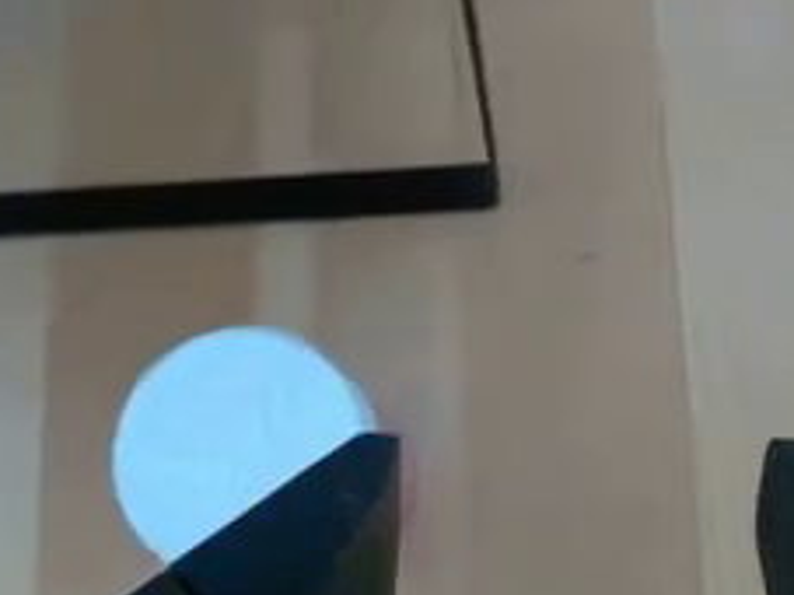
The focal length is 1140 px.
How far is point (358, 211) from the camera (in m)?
0.253
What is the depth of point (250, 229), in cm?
25.2
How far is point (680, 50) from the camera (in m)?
0.263
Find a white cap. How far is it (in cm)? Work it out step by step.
Position in the image: (239, 432)
Opposite edges: (115, 492), (324, 356)
Span in pixels = √((324 - 115)² + (492 - 356)²) = 249 px
Actual span ≈ 3.6 cm
Distance = focal length · actual span / span in pixels = 1140 · 3.6 / 249 = 16.5 cm
